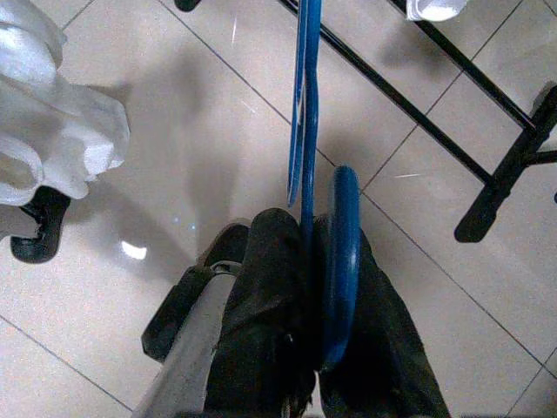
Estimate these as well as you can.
Q: Find out if the point at (x=265, y=24) is farther than 1200 mm from the camera
Write 1 for yes and 0 for no.
A: 0
Q: Along the viewing direction, how far away is the point at (x=406, y=193)?
A: ~662 mm.
Q: Length of the straight line joining the point at (x=406, y=193) and the point at (x=153, y=37)?
A: ~538 mm.
Q: Say the depth of the point at (x=230, y=32).
A: ~621 mm.
Q: Quick sanity check: the point at (x=130, y=281) more than 1000 mm out from the camera? Write 1 for yes and 0 for no.
A: 0
Q: i need the depth for the point at (x=426, y=220)
A: ~669 mm.
Q: Looking at this photo, what's the depth of the point at (x=153, y=37)?
A: ~608 mm.
